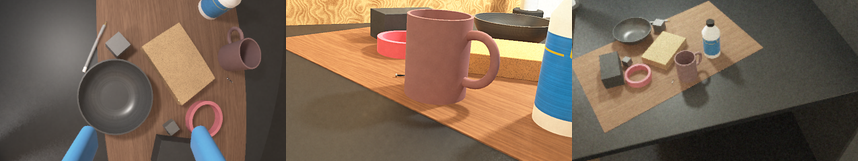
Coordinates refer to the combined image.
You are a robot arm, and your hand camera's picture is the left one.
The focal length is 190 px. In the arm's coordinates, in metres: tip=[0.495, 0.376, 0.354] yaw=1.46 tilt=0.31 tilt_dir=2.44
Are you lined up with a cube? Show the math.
Cube: pixel (117, 44)
Going straight down, the gripper lands at: (122, 102)
Offset right in the picture ≈ -0.012 m
Offset up in the picture ≈ 0.119 m
Picture right, in the arm's axes = (cos(yaw), sin(yaw)) = (cos(1.46), sin(1.46)) = (0.111, 0.994)
Picture up, in the arm's axes = (-sin(yaw), cos(yaw)) = (-0.994, 0.111)
Move = offset right × picture right + offset up × picture up = -0.012 × (0.111, 0.994) + 0.119 × (-0.994, 0.111) = (-0.120, 0.001) m
Target = tip + move = (0.495, 0.376) + (-0.120, 0.001) = (0.375, 0.377) m
Distance to move = √((-0.120)² + 0.001²) = 0.120 m
Lined up (within 0.02 m)? 0.120 ≥ 0.02, so no
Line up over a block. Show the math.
Block: pixel (171, 126)
Going straight down, the gripper lands at: (122, 102)
Offset right in the picture ≈ 0.106 m
Offset up in the picture ≈ -0.055 m
Picture right, in the arm's axes = (cos(yaw), sin(yaw)) = (cos(1.46), sin(1.46)) = (0.111, 0.994)
Picture up, in the arm's axes = (-sin(yaw), cos(yaw)) = (-0.994, 0.111)
Move = offset right × picture right + offset up × picture up = 0.106 × (0.111, 0.994) + (-0.055) × (-0.994, 0.111) = (0.066, 0.099) m
Target = tip + move = (0.495, 0.376) + (0.066, 0.099) = (0.561, 0.475) m
Distance to move = √(0.066² + 0.099²) = 0.119 m
Lined up already (within 0.02 m)? 0.119 ≥ 0.02, so no
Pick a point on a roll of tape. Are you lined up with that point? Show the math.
Roll of tape: pixel (217, 114)
Going straight down, the gripper lands at: (122, 102)
Offset right in the picture ≈ 0.232 m
Offset up in the picture ≈ -0.036 m
Picture right, in the arm's axes = (cos(yaw), sin(yaw)) = (cos(1.46), sin(1.46)) = (0.111, 0.994)
Picture up, in the arm's axes = (-sin(yaw), cos(yaw)) = (-0.994, 0.111)
Move = offset right × picture right + offset up × picture up = 0.232 × (0.111, 0.994) + (-0.036) × (-0.994, 0.111) = (0.062, 0.227) m
Target = tip + move = (0.495, 0.376) + (0.062, 0.227) = (0.557, 0.603) m
Distance to move = √(0.062² + 0.227²) = 0.235 m
Lined up (within 0.02 m)? 0.235 ≥ 0.02, so no
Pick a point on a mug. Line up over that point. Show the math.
Mug: pixel (232, 53)
Going straight down, the gripper lands at: (122, 102)
Offset right in the picture ≈ 0.241 m
Offset up in the picture ≈ 0.109 m
Picture right, in the arm's axes = (cos(yaw), sin(yaw)) = (cos(1.46), sin(1.46)) = (0.111, 0.994)
Picture up, in the arm's axes = (-sin(yaw), cos(yaw)) = (-0.994, 0.111)
Move = offset right × picture right + offset up × picture up = 0.241 × (0.111, 0.994) + 0.109 × (-0.994, 0.111) = (-0.082, 0.252) m
Target = tip + move = (0.495, 0.376) + (-0.082, 0.252) = (0.413, 0.628) m
Distance to move = √((-0.082)² + 0.252²) = 0.265 m
Lined up already (within 0.02 m)? 0.265 ≥ 0.02, so no
